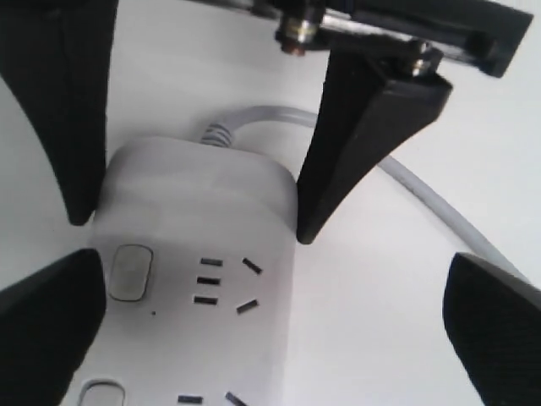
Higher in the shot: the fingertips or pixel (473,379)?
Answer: The fingertips are higher in the shot.
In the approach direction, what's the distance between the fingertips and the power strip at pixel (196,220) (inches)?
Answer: 1.4 inches along the approach axis.
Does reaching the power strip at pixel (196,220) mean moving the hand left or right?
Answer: It's left for the power strip at pixel (196,220).
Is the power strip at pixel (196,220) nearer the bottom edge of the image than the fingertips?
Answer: No.
